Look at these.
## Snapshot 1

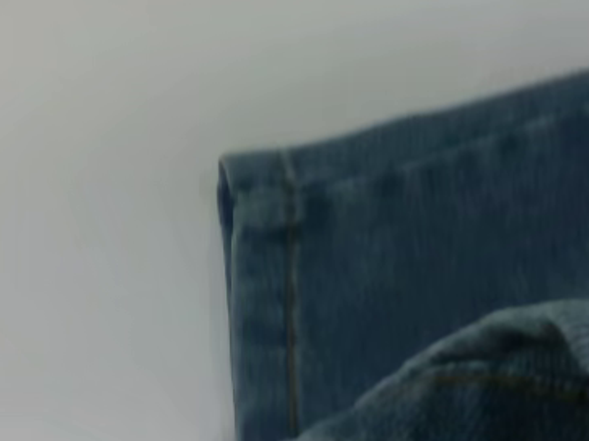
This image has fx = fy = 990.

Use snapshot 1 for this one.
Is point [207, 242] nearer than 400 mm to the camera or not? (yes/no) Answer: Yes
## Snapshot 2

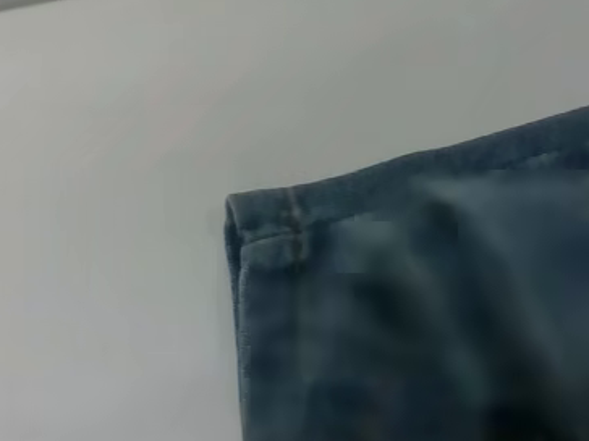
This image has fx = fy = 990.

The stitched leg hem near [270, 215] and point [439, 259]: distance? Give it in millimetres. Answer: 51 mm
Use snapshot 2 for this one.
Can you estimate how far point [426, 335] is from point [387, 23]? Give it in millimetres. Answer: 105 mm
